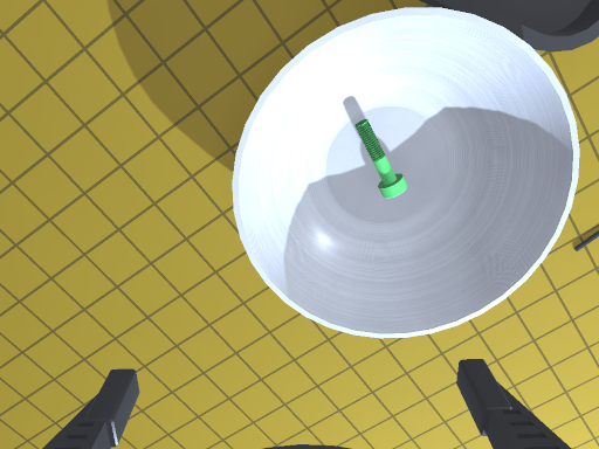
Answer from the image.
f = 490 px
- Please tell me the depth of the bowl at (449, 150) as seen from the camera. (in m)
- Approximately 0.278m.
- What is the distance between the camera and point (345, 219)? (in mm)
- Around 292mm.
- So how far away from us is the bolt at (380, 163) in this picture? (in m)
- That's 0.268m.
